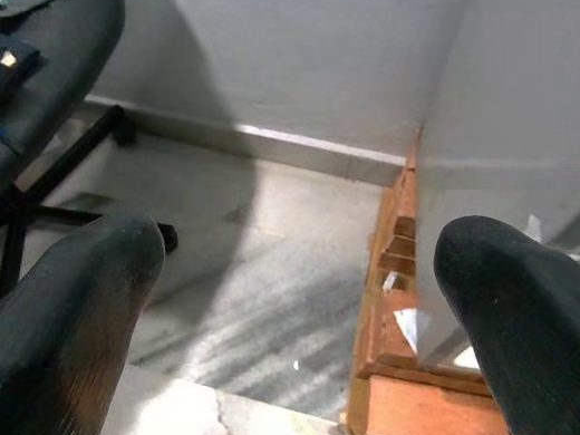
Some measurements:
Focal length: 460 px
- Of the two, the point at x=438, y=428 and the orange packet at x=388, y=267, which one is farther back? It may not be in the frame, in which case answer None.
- None
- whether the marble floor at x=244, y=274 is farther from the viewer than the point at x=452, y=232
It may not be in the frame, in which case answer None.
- Yes.
